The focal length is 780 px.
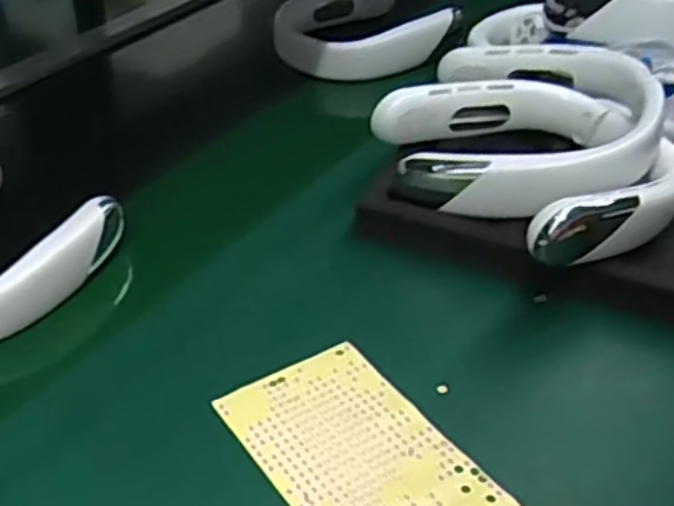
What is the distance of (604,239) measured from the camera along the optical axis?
0.608 meters

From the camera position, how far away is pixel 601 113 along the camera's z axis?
0.738 m

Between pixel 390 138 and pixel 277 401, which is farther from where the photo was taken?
pixel 390 138

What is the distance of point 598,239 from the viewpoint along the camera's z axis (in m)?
0.611

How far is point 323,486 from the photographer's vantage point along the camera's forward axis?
471 mm

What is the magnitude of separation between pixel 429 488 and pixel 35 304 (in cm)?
33.6

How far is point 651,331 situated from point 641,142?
5.99 inches

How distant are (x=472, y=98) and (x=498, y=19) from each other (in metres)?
0.299

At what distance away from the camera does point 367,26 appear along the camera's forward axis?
114.2cm

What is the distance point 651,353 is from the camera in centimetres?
59.3

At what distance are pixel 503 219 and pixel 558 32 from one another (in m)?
0.327

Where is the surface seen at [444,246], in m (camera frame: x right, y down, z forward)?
(0.087, -0.002, 0.675)

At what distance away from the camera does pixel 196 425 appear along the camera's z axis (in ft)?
1.632

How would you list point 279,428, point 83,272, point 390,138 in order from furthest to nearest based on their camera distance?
1. point 390,138
2. point 83,272
3. point 279,428

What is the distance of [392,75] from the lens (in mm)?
977

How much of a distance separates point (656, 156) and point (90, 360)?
473 mm

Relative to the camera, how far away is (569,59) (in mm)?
758

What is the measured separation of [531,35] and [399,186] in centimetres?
37.2

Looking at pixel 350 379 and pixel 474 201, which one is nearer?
pixel 350 379

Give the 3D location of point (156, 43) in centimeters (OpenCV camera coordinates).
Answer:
(-53.7, -59.9, 233.0)

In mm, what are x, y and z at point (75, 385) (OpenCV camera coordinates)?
(-181, 92, 512)

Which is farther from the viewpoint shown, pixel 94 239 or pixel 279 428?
pixel 94 239

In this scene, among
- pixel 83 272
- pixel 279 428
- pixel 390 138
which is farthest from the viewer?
pixel 390 138
